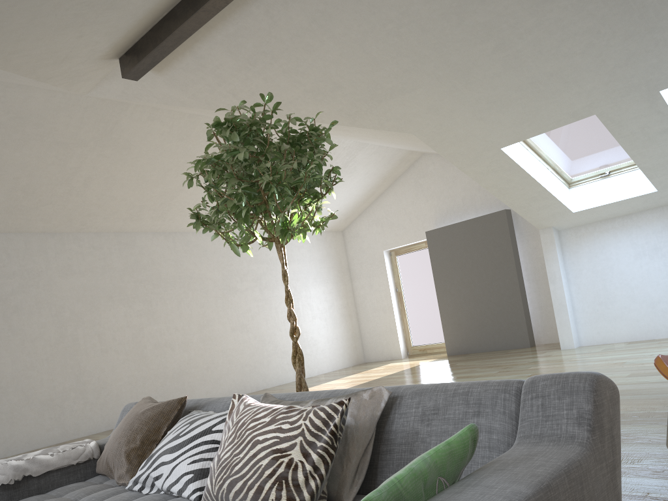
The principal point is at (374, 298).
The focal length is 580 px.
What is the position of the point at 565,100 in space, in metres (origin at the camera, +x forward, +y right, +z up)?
(5.48, 1.81, 1.88)

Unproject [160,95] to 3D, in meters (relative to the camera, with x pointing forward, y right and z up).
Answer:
(5.91, -2.18, 2.07)

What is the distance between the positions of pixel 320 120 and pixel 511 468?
541 centimetres

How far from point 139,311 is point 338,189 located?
3977 millimetres

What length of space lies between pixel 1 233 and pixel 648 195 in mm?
8075

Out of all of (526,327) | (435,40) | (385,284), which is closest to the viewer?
(435,40)

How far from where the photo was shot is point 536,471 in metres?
1.20

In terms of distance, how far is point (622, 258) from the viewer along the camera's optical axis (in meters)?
7.64

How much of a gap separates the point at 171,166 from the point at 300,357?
5784 millimetres

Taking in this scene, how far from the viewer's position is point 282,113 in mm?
6039

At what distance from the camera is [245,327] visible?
9889mm

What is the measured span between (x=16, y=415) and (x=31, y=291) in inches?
61.6

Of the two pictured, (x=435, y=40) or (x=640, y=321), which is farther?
(x=640, y=321)

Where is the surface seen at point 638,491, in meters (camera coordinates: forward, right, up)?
(2.44, 1.11, -0.81)

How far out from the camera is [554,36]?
4.73 metres

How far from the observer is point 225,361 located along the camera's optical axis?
950cm

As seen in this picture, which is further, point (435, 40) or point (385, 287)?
point (385, 287)

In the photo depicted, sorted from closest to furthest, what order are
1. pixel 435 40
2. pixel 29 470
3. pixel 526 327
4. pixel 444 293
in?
1. pixel 29 470
2. pixel 435 40
3. pixel 526 327
4. pixel 444 293

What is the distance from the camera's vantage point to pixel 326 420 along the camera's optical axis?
1.59 meters

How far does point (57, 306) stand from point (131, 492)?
6432mm

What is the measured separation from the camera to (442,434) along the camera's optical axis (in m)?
1.63

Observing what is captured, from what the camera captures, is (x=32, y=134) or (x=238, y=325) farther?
(x=238, y=325)

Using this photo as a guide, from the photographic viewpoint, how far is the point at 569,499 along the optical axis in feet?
3.91
